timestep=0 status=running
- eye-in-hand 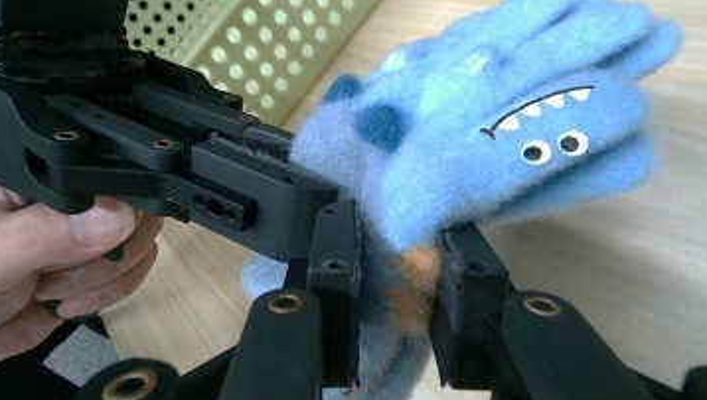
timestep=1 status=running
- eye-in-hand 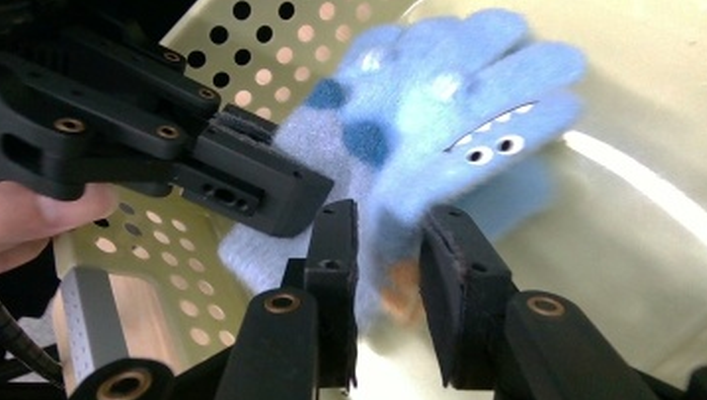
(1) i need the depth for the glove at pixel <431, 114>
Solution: 12 centimetres
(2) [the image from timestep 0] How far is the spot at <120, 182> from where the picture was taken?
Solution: 11 centimetres
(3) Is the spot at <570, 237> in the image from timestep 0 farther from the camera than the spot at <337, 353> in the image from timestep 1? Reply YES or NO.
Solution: YES
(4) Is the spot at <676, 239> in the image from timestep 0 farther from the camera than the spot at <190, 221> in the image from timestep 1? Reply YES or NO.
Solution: NO
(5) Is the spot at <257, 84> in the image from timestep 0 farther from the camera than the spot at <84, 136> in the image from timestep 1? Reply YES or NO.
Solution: YES
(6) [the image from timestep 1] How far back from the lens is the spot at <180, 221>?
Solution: 23 centimetres
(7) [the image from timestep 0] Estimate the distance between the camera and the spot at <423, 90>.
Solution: 11 centimetres
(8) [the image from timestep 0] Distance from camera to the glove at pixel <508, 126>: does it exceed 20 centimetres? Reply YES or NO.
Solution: NO
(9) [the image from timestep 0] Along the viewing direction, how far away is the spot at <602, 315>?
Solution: 15 centimetres
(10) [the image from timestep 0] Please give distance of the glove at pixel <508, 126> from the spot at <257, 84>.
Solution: 22 centimetres
